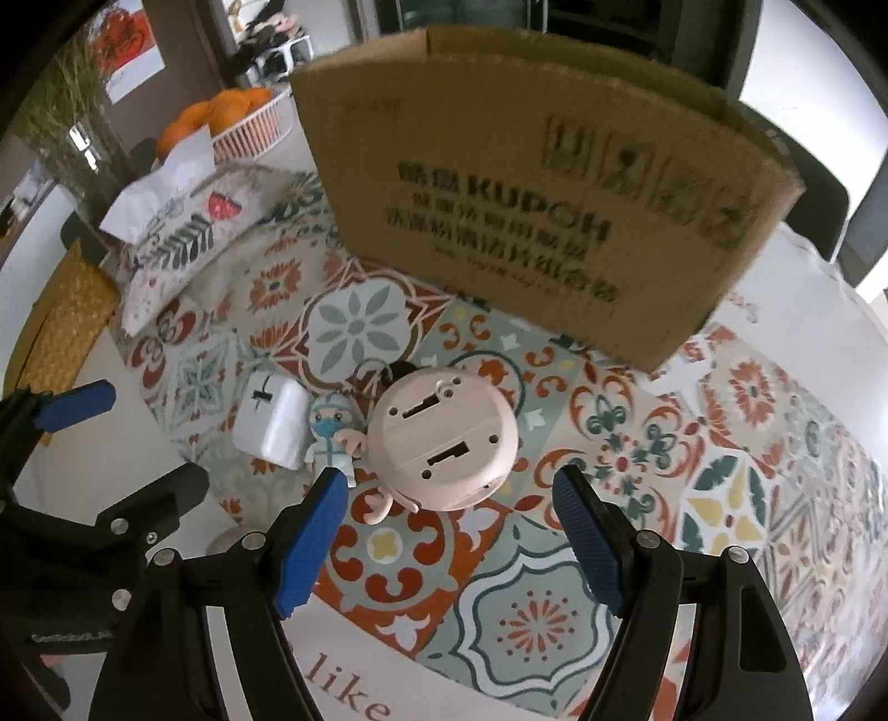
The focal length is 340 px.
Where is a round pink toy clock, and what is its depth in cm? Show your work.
Position in the image: (444, 438)
Edge pixels: (365, 451), (517, 427)
Size in the image = √((517 - 365)² + (451 - 427)²) = 154 px
Real size ≈ 7.2 cm
Depth = focal length · real size / size in the image = 340 · 7.2 / 154 = 15.9 cm
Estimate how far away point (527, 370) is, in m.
0.198
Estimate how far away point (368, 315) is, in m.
0.223
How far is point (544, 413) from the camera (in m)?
0.187
